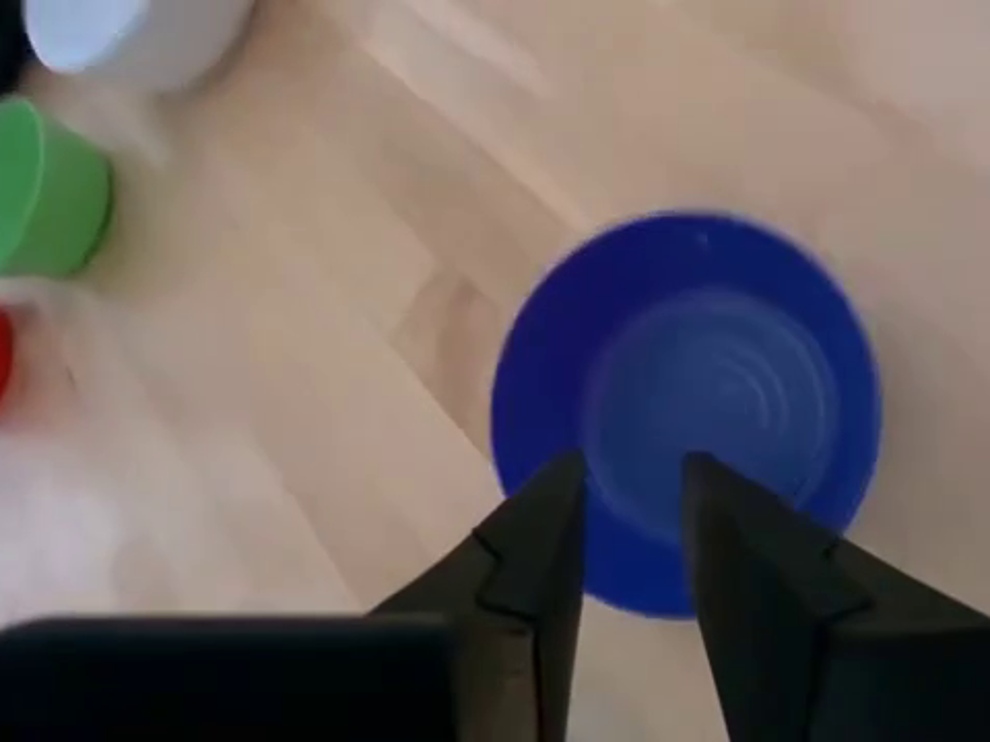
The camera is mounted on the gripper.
Q: If a marble started at the blue bowl at (687, 349) and rolled straight toward the left edge of the photo, would it cross the photo's centre line?
A: yes
Q: To protect a centred gripper from the white bowl at (147, 44), on which side should a bumper pad go, right or left?
A: left
